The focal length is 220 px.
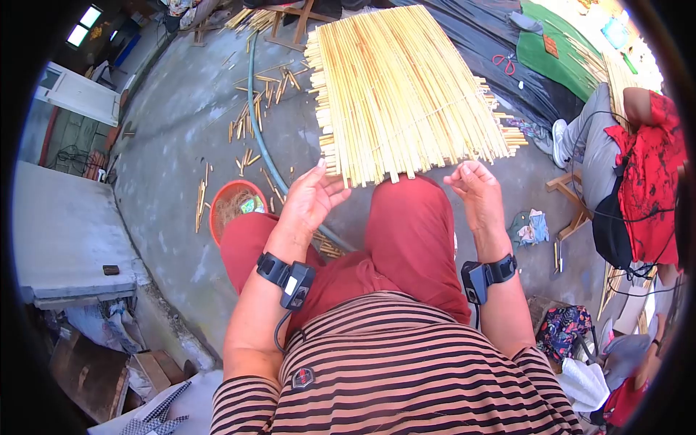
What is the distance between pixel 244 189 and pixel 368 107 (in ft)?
1.827

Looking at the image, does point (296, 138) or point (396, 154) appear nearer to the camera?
point (396, 154)

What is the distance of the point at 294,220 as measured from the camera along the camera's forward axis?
12.74 inches

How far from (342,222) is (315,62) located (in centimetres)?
51.2

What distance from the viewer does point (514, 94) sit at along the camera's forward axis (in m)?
0.679

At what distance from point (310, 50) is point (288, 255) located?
0.591m

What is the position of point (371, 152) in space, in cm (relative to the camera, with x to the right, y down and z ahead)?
(3.2, -11.3, 38.0)

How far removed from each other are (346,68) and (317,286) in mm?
500

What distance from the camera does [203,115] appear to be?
0.894 meters

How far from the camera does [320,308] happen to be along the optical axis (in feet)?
1.249

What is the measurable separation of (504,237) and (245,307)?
39.6 centimetres

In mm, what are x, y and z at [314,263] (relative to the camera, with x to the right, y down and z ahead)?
(-83, 97, 460)

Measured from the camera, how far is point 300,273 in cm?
28.5

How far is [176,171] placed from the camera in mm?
896

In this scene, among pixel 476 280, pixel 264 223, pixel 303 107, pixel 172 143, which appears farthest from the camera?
pixel 172 143

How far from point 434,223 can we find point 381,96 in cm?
28.2

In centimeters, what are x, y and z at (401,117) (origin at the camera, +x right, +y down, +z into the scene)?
(9.5, -19.8, 40.4)

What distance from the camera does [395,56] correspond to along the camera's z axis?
44.8cm

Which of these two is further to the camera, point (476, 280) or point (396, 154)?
point (396, 154)

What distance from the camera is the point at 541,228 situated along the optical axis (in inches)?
23.70

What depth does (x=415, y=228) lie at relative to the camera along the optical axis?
0.344 m

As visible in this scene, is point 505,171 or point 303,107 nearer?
point 505,171

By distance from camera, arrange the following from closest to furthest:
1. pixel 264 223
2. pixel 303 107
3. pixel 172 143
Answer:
pixel 264 223 < pixel 303 107 < pixel 172 143
